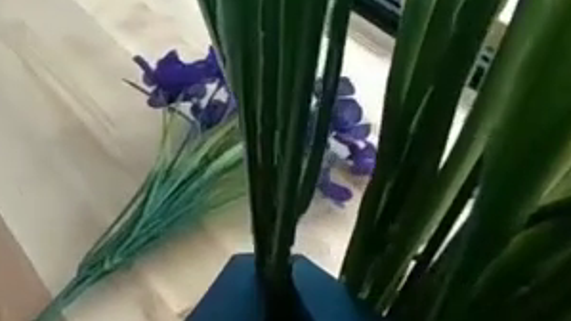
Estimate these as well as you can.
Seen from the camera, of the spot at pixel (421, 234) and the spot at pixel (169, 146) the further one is the spot at pixel (169, 146).
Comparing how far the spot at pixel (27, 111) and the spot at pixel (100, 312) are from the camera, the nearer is the spot at pixel (100, 312).
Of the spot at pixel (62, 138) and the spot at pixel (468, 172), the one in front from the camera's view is the spot at pixel (468, 172).
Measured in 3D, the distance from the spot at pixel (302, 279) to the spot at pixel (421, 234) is 2.1 cm.
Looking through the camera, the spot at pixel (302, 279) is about 9.3 cm away.
